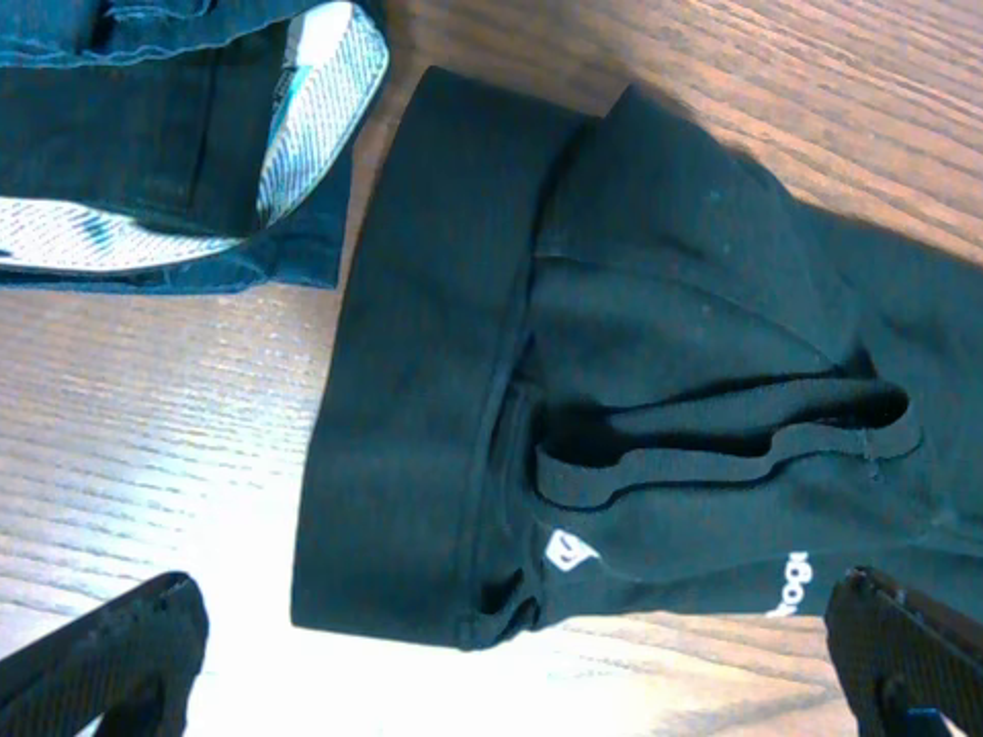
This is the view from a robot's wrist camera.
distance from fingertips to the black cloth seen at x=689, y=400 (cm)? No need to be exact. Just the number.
19
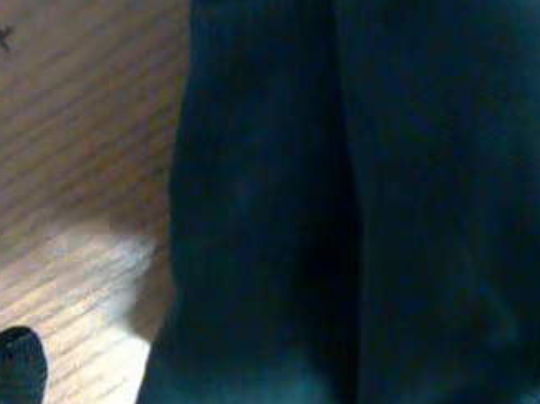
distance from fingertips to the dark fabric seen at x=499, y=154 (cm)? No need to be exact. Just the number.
5
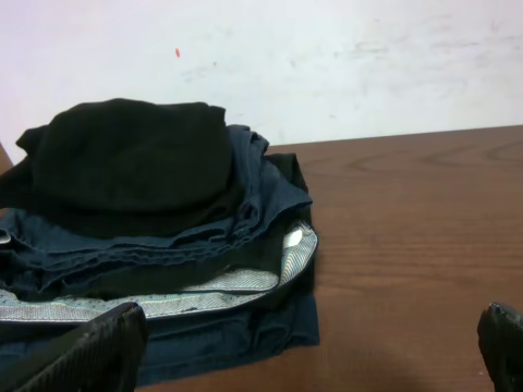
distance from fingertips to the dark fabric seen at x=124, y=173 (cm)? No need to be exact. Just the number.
27
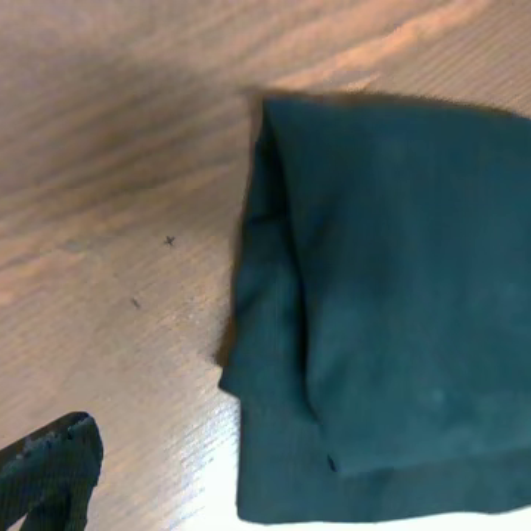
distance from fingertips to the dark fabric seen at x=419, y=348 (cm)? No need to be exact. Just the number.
16
